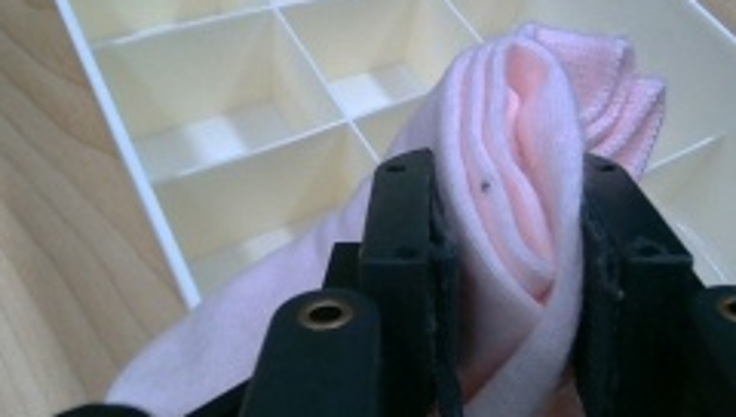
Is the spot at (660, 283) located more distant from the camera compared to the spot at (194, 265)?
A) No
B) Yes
A
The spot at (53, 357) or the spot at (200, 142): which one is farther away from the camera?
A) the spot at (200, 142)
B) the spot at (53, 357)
A
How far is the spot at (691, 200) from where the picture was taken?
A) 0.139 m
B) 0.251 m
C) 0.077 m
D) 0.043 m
B
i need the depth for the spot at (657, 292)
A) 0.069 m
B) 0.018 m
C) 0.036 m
A
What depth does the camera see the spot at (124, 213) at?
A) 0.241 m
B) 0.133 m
A
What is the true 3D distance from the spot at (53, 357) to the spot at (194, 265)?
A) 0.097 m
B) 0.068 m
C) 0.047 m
C
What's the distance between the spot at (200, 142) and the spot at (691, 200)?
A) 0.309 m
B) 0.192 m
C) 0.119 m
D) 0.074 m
B
